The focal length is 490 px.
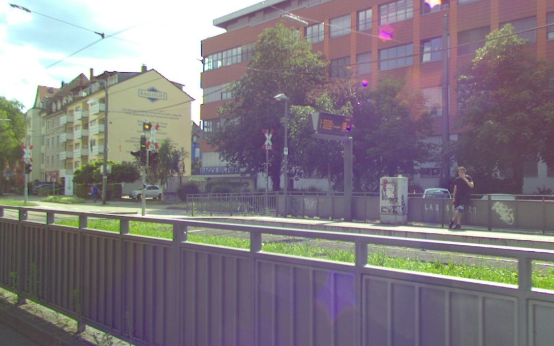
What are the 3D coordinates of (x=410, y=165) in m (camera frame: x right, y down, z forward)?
(8.77, -0.44, 31.40)

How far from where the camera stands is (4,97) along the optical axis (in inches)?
3104

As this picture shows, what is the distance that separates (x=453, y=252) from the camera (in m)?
10.9

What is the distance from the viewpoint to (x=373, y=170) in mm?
30495

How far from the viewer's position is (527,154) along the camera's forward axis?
2511 cm

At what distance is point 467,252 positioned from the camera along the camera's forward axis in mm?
10845

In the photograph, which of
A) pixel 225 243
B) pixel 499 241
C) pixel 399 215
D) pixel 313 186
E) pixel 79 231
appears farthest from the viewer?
pixel 313 186

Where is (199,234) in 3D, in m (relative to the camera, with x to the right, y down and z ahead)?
(-2.38, 1.85, 15.54)

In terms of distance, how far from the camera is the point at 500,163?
83.3 feet

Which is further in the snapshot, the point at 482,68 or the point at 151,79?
the point at 151,79

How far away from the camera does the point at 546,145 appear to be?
21.8 m

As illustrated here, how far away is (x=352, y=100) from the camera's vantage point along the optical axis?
99.6ft

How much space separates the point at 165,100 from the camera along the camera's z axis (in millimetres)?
74649

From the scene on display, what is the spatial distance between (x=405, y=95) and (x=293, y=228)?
58.2 feet

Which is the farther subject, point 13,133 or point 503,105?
point 13,133

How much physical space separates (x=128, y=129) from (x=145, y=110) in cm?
370

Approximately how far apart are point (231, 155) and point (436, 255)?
96.5 feet

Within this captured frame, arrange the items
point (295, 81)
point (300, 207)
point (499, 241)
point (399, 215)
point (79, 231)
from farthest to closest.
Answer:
point (295, 81) > point (300, 207) > point (79, 231) > point (399, 215) > point (499, 241)

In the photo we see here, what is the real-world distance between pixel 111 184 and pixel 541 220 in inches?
1842

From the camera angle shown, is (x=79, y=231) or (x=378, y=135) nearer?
(x=79, y=231)

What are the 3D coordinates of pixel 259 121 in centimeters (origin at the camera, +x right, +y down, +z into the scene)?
(-118, -357, 3528)

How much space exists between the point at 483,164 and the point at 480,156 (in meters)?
0.53

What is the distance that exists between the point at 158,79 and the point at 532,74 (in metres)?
59.4
